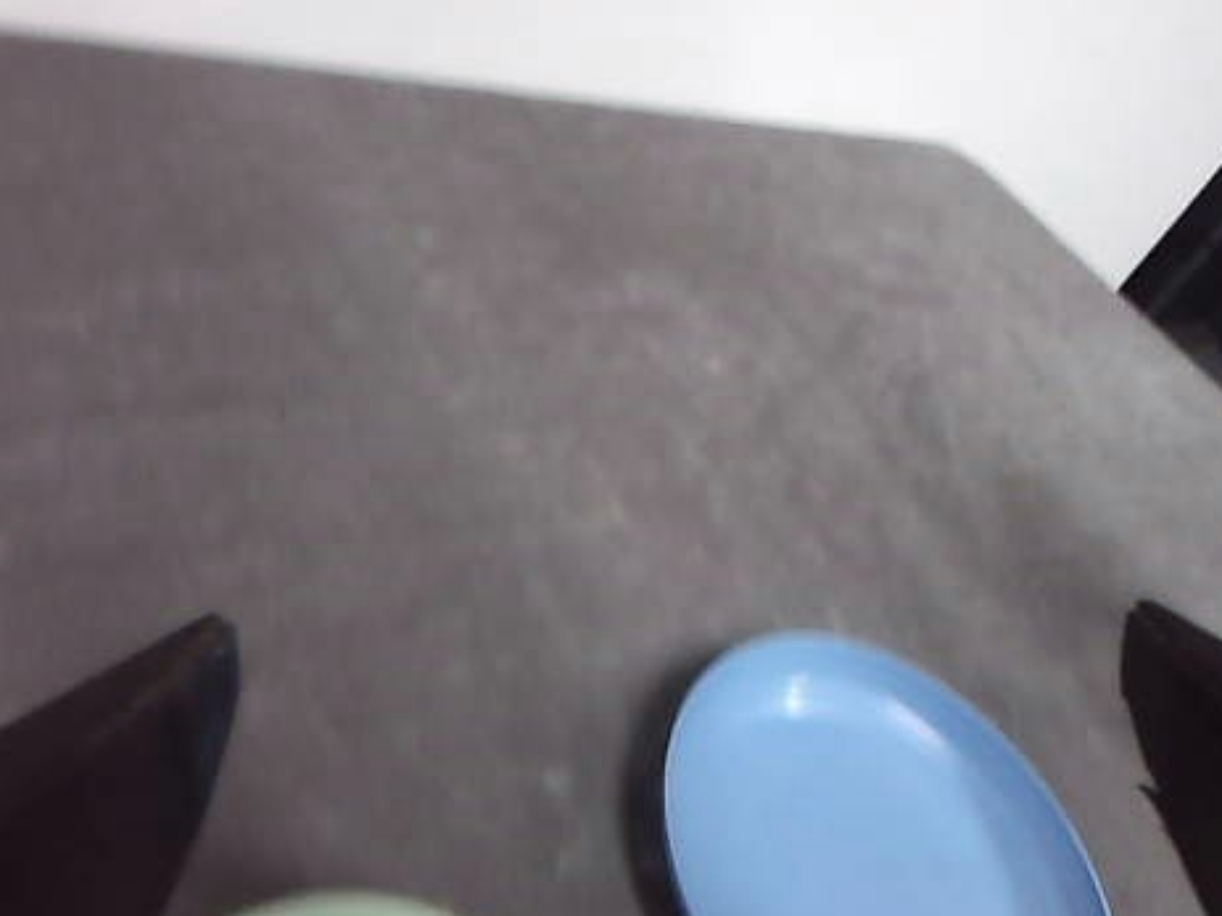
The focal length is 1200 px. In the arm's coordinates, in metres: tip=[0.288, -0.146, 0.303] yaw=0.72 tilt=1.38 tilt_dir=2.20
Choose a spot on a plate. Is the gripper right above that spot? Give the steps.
Plate: pixel (877, 830)
Where the gripper would land: below the image
Gap right in the image ≈ 0.204 m
Gap up in the image ≈ 0.221 m
Image right, in the arm's axes = (cos(yaw), sin(yaw)) = (cos(0.72), sin(0.72)) = (0.752, 0.659)
Image up, in the arm's axes = (-sin(yaw), cos(yaw)) = (-0.659, 0.752)
Move = gap right × image right + gap up × image up = 0.204 × (0.752, 0.659) + 0.221 × (-0.659, 0.752) = (0.008, 0.301) m
New position = tip + move = (0.288, -0.146) + (0.008, 0.301) = (0.296, 0.155) m
Length of the move = √(0.008² + 0.301²) = 0.301 m
Lined up (within 0.02 m)? 0.301 ≥ 0.02, so no
